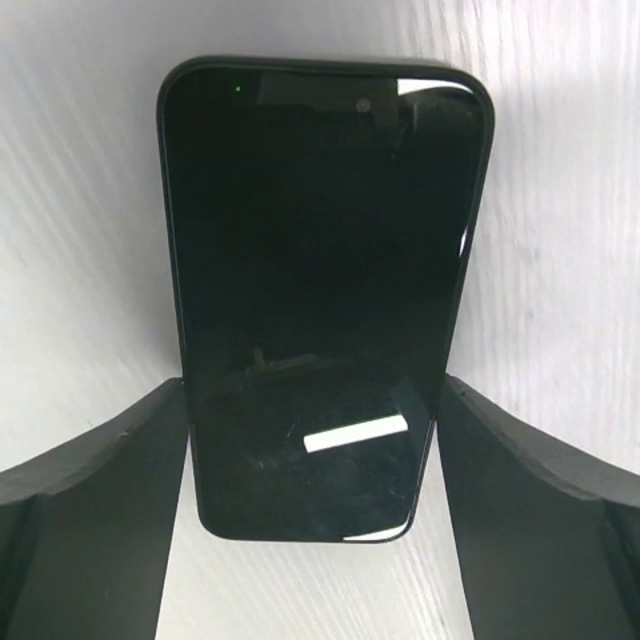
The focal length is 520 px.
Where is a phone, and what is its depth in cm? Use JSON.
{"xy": [324, 180], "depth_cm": 11.7}
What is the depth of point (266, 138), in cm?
11.2
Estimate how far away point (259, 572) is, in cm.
21.2
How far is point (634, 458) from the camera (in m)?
0.172
